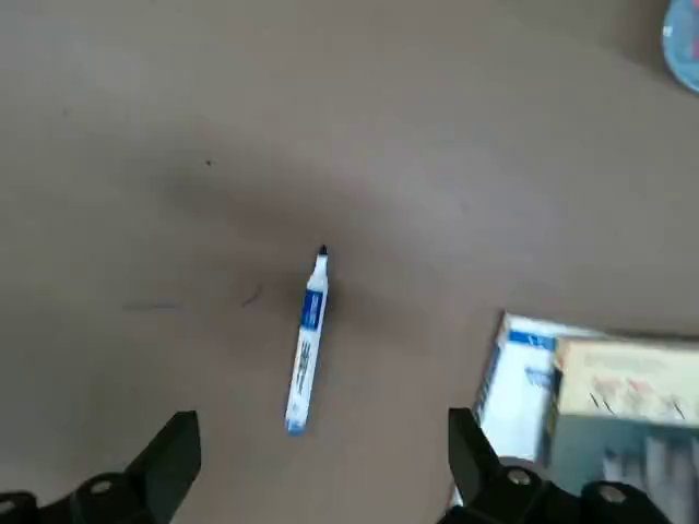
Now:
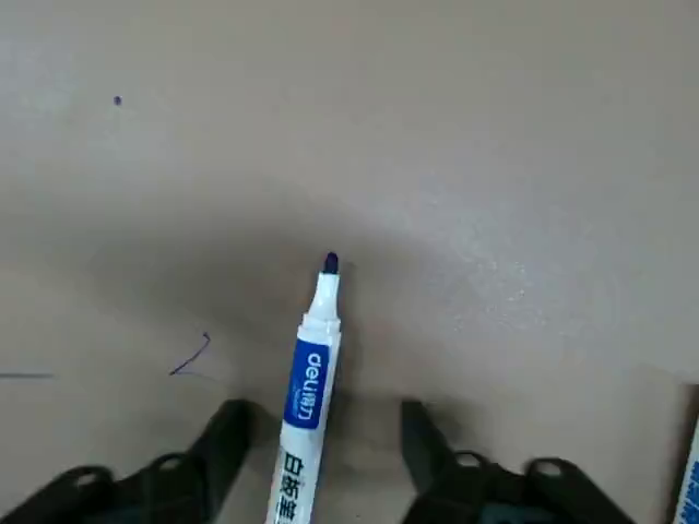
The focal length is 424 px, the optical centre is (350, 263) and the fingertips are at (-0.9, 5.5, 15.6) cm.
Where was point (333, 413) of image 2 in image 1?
[325, 321]
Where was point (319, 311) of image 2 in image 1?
[318, 274]
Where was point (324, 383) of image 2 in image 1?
[320, 309]
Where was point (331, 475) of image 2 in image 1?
[325, 348]
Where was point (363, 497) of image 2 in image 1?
[340, 355]
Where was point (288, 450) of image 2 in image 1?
[303, 339]
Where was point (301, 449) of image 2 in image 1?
[309, 338]
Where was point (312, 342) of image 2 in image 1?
[314, 290]
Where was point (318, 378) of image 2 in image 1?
[317, 307]
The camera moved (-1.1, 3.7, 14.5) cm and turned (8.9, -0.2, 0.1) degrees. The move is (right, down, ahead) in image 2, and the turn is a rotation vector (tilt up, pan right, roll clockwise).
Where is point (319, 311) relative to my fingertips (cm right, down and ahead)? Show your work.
Match in image 1: (318, 274)
Lens distortion: small
With the camera's turn undone = (318, 274) rotated by (-8.9, 0.2, -0.1) degrees = (319, 341)
Disparity in y = 341 - 311 = 30 px
Pixels from centre = 341 - 263 = 78 px
Depth = (focal length * move down - pixels from centre * move ahead) / disparity = (424 * 3.7 - 78 * 14.5) / 30 = (1568.8 - 1131) / 30 = 437.8 / 30 = 14.6 cm
Right of the camera = (x - centre x) * depth / focal length = (319 - 350) * 14.6 / 424 = -1.1 cm
Down from the camera = (y - centre y) * depth / focal length = (311 - 263) * 14.6 / 424 = 1.7 cm
From the fingertips = (right, down, depth) - fingertips = (-1.1, 1.7, 14.6) - (-0.9, 5.5, 15.6) = (-0.2, -3.8, -1.0) cm
Is that point where the fingertips would close? no
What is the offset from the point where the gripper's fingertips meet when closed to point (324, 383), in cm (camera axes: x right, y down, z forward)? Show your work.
Match in image 1: (320, 309)
Lens distortion: small
With the camera's turn undone = (320, 309) rotated by (-8.9, 0.2, -0.1) degrees = (321, 377)
Disparity in y = 377 - 383 = -6 px, too small to triangulate
Estimated depth ≈ 14.0 cm
Right of the camera = (x - centre x) * depth / focal length = (324 - 350) * 14.0 / 424 = -0.9 cm
Down from the camera = (y - centre y) * depth / focal length = (383 - 263) * 14.0 / 424 = 4.0 cm
From the fingertips = (right, down, depth) - fingertips = (-0.9, 4.0, 14.0) - (-0.9, 5.5, 15.6) = (0.0, -1.5, -1.6) cm
Is that point where the fingertips would close? maybe
